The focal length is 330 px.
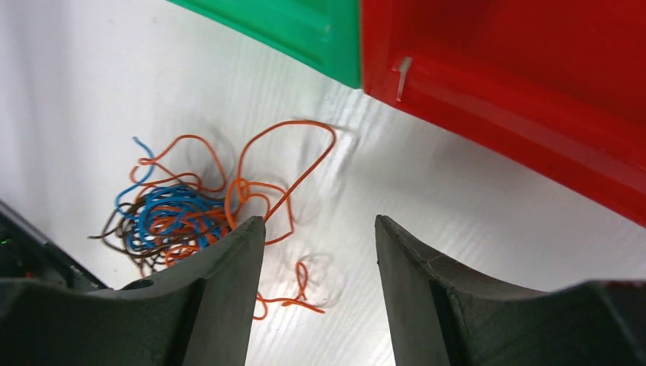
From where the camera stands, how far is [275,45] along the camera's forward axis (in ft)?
0.454

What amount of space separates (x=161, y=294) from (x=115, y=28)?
0.763 feet

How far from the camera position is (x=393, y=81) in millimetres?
110

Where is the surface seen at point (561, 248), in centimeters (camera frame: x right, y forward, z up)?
(10.6, 14.5, -2.9)

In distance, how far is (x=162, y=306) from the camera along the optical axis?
0.056 meters

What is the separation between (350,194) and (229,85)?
9.6 centimetres

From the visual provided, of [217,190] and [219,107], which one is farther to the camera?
[217,190]

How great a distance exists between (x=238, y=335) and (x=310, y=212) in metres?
0.102

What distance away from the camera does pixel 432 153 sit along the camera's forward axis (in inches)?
6.15

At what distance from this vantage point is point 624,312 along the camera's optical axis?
0.104 ft

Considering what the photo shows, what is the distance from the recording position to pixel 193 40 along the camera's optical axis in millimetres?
196

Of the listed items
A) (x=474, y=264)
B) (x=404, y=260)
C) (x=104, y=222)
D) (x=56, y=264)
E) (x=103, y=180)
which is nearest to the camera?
(x=404, y=260)

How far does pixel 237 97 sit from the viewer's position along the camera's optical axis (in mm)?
196

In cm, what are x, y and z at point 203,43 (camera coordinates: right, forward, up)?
(-7.0, 19.4, 8.3)

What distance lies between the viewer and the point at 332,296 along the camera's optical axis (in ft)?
0.698

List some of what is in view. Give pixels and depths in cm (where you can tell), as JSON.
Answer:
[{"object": "white table", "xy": [99, 91], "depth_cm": 25.1}, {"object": "green bin", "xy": [297, 27], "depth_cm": 12.1}, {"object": "red bin", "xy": [519, 84], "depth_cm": 10.6}, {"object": "cables", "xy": [171, 225]}]

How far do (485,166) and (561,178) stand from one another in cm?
4.4
